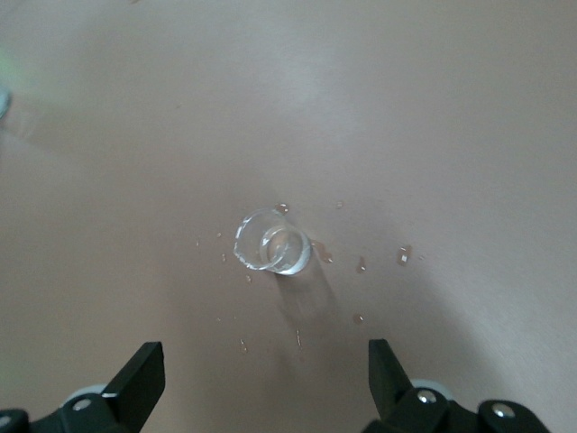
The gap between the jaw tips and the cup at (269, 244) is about 18 cm.
